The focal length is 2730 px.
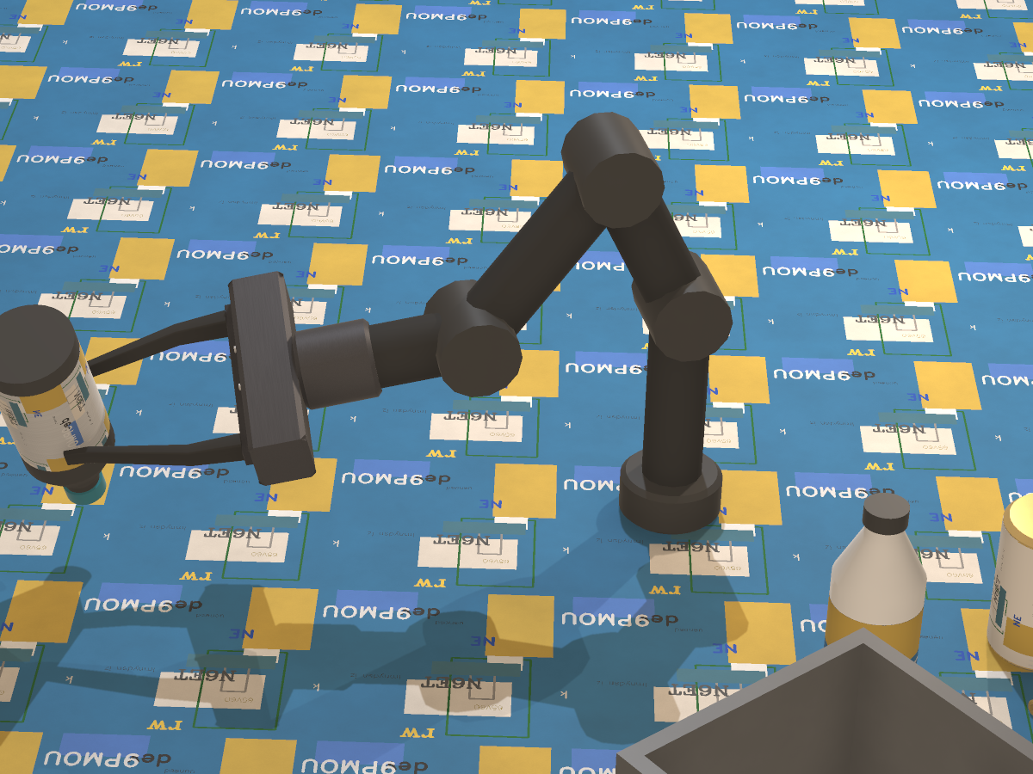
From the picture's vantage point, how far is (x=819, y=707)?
167.5 cm

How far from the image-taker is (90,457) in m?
1.911

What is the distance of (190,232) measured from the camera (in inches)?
96.27

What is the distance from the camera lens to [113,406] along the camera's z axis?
7.215ft

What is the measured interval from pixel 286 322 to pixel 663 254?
27.2 centimetres

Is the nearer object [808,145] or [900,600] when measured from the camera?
[900,600]

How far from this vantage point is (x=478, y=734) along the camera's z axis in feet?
6.097

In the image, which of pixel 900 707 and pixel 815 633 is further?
pixel 815 633

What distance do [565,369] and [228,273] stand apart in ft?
1.074

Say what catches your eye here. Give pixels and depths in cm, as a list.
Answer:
- bottle [52,400]: 186.6 cm

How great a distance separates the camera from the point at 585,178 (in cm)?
188.7

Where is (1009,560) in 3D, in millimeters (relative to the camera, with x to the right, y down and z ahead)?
(342, 120, 1897)

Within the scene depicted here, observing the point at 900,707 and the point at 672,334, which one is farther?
the point at 672,334

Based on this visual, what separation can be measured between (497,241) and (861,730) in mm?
847

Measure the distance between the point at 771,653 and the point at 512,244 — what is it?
13.53 inches

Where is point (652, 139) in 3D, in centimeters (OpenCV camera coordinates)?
(13.1, -23.7, 261.8)

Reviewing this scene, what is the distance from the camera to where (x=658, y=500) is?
2.045 m

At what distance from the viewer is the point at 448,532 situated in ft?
6.756
